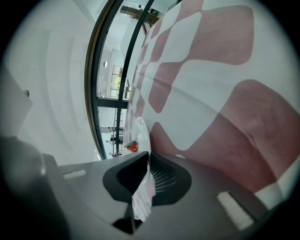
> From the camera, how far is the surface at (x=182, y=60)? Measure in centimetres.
7.2
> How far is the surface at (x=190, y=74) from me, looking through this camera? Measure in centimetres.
6.5
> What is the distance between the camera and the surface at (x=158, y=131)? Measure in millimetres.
118
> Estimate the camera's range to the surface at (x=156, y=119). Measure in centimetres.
12.6
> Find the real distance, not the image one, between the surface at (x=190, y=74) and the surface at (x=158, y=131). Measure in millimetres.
92
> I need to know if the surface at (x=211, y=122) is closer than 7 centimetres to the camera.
Yes.
